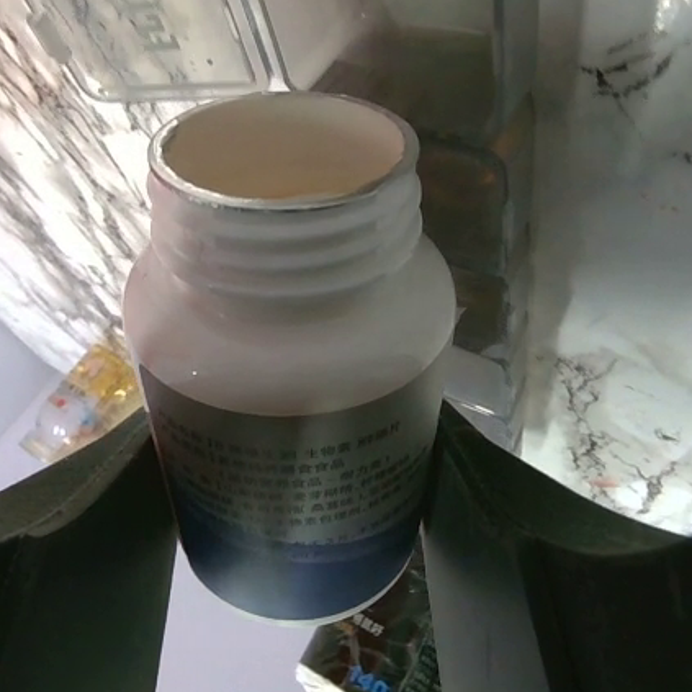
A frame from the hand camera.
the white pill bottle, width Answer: 5 cm
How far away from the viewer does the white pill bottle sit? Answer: 8 cm
